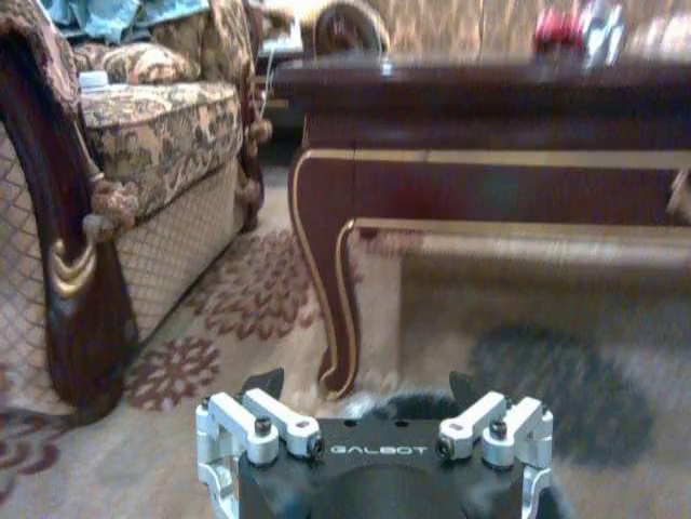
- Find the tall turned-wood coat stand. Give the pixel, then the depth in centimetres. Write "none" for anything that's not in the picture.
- none
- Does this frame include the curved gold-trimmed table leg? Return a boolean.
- True
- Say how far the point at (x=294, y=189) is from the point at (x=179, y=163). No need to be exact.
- Around 40 centimeters
